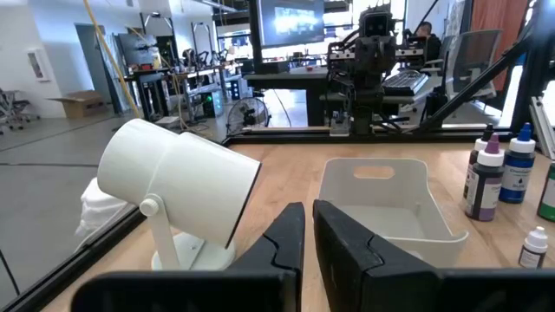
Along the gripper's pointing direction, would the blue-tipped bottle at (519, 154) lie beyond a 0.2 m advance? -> Yes.
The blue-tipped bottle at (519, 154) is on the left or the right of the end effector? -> right
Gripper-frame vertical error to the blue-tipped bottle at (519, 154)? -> Down 0.074 m.
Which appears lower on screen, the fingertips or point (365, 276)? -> Point (365, 276).
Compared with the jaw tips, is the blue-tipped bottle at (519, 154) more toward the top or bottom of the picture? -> Top.
